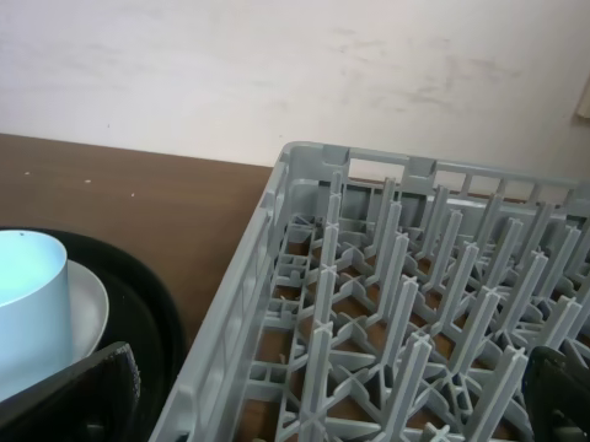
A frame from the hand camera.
What's the distance from my viewpoint to point 150,173 in millimeters? No need to be exact. Format: JSON
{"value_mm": 572}
From where this photo was taken, how far away is point 5,187 in millimeters? No need to be exact. Format: JSON
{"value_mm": 509}
how far away is point 543,303 from the camera in this shot
[millimeters] No need to be exact. Format: JSON
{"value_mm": 361}
